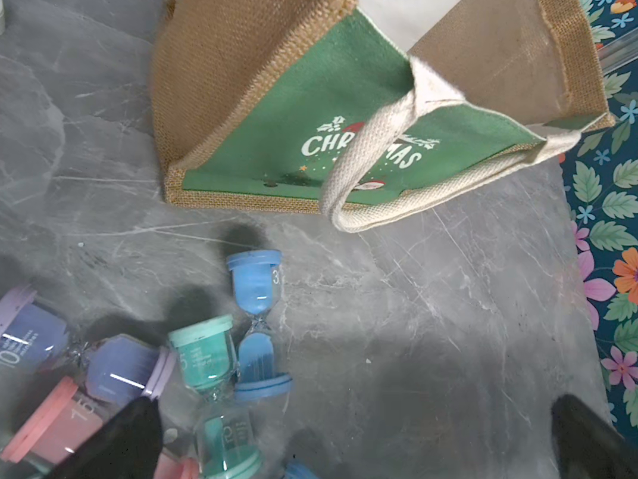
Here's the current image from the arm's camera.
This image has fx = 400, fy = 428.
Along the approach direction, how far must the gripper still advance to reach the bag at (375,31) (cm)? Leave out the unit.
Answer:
10.0
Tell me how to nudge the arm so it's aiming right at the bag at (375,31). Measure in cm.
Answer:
0.5 right; 6.9 up
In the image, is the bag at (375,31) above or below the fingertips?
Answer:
above
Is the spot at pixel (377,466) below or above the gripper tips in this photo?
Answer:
below
